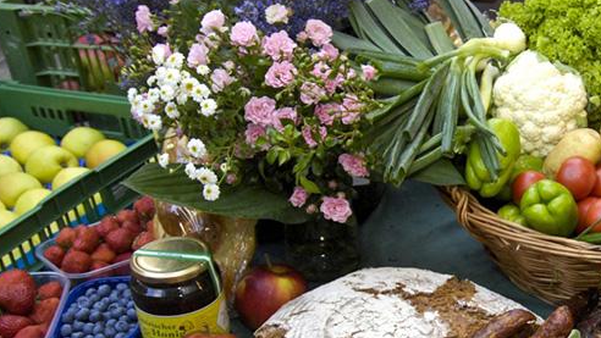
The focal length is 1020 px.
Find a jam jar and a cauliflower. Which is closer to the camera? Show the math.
Jam jar: pixel (176, 292), depth ≈ 105.4 cm
Cauliflower: pixel (540, 101), depth ≈ 128.8 cm
Compare the depths: 105.4 < 128.8
Closer: jam jar
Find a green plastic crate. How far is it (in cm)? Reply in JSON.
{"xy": [51, 48], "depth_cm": 161.9}
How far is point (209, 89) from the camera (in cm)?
104.4
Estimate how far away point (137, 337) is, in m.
1.119
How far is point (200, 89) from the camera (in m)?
1.018
